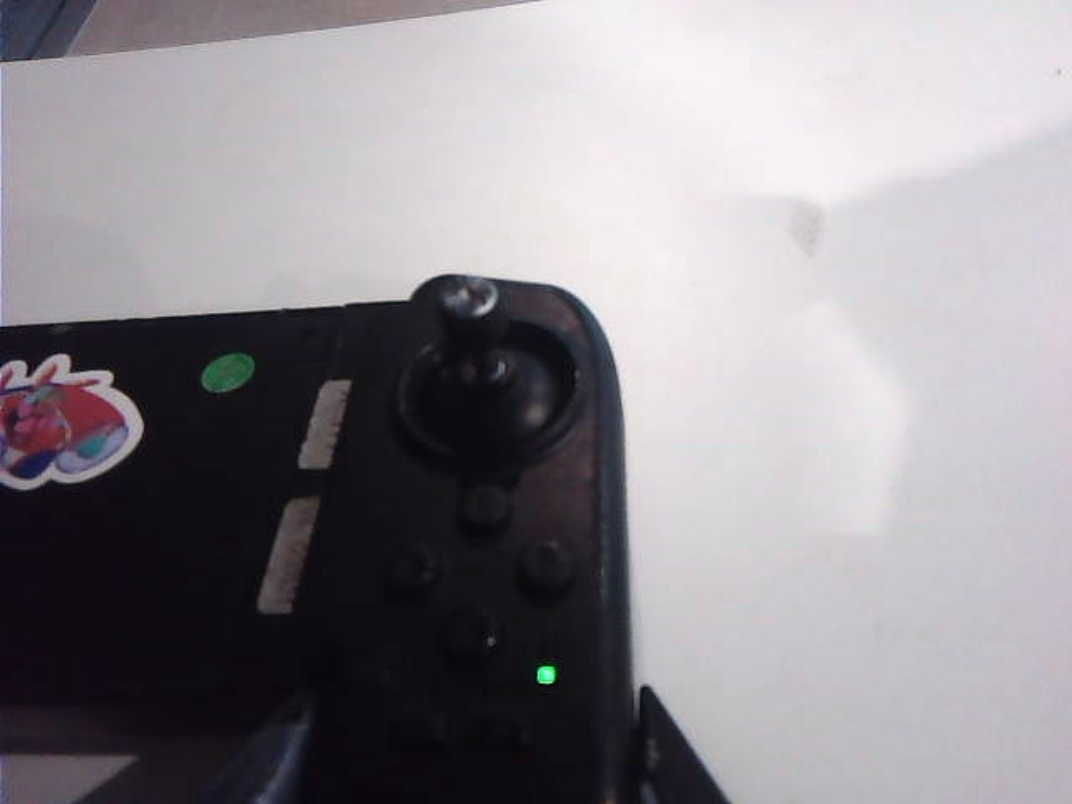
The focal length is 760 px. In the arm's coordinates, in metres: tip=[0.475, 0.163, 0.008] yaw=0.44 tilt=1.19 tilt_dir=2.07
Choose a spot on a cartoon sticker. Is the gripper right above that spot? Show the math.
Cartoon sticker: pixel (69, 426)
Spot straight below the gripper: (474, 695)
Gap right in the image ≈ -0.081 m
Gap up in the image ≈ 0.050 m
Image right, in the arm's axes = (cos(yaw), sin(yaw)) = (cos(0.44), sin(0.44)) = (0.905, 0.426)
Image up, in the arm's axes = (-sin(yaw), cos(yaw)) = (-0.426, 0.905)
Move = gap right × image right + gap up × image up = -0.081 × (0.905, 0.426) + 0.050 × (-0.426, 0.905) = (-0.095, 0.011) m
Target = tip + move = (0.475, 0.163) + (-0.095, 0.011) = (0.380, 0.174) m
Length of the move = √((-0.095)² + 0.011²) = 0.096 m
Lined up (within 0.02 m)? 0.096 ≥ 0.02, so no
